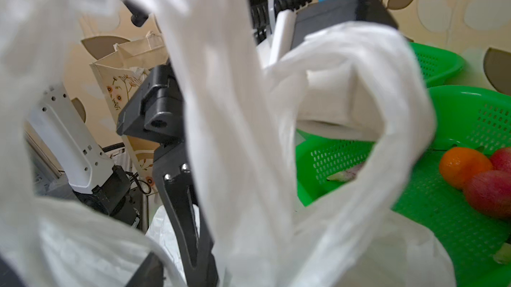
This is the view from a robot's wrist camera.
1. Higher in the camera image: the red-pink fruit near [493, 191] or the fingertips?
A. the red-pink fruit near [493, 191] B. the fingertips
A
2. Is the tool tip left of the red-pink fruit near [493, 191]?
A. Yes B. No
A
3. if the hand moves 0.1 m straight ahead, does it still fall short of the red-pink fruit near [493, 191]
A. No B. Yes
B
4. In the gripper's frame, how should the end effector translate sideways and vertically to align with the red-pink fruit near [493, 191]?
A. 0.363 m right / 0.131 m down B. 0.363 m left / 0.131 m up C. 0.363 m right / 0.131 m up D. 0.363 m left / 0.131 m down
A
